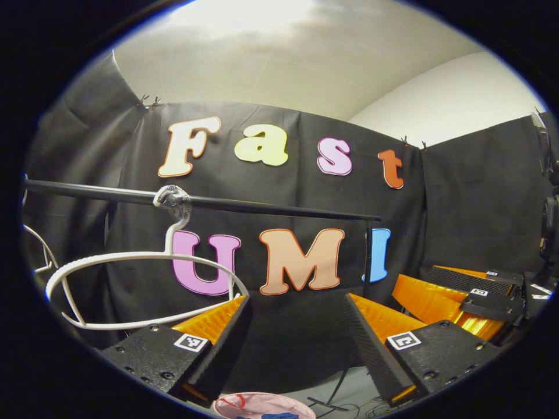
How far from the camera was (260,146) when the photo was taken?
72.5 centimetres

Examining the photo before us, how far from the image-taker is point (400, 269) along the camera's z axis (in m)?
0.69

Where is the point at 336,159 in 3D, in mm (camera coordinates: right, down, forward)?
(250, -255, 778)

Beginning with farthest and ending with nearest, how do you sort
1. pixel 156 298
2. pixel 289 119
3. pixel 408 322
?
pixel 289 119 > pixel 156 298 > pixel 408 322

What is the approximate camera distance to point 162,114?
71.3 cm

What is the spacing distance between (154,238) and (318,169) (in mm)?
729

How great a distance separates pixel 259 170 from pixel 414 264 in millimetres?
860

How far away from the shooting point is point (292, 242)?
62.6cm

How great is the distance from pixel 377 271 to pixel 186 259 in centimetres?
73.8

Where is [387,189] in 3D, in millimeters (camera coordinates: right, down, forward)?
(530, -116, 806)

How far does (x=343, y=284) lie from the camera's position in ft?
2.10

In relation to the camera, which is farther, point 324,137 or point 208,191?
point 324,137

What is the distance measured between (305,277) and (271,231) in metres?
0.22

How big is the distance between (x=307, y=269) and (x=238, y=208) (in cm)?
48.1

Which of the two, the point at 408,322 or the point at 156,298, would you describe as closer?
the point at 408,322

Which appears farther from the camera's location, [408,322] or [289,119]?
[289,119]

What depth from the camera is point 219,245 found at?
610 millimetres

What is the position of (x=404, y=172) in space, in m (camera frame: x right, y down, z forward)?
(0.713, -0.248, 0.876)

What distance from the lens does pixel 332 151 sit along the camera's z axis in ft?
2.58

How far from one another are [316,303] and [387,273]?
14.60 inches

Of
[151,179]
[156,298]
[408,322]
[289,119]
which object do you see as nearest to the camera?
[408,322]

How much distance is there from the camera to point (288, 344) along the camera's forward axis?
1.796ft

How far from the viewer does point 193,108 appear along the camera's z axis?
74.5 centimetres
